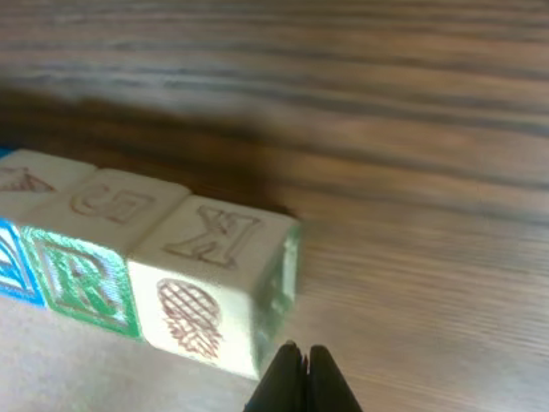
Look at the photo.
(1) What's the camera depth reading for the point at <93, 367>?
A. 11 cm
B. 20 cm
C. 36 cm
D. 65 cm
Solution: B.
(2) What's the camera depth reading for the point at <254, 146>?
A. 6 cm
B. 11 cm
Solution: B.
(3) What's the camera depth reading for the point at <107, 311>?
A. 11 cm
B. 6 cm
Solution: A.
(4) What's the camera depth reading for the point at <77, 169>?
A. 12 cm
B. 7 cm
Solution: A.
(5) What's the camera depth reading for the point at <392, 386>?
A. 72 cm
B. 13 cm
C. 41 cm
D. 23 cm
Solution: B.
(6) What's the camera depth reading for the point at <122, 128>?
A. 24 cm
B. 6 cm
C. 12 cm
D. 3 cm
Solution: C.
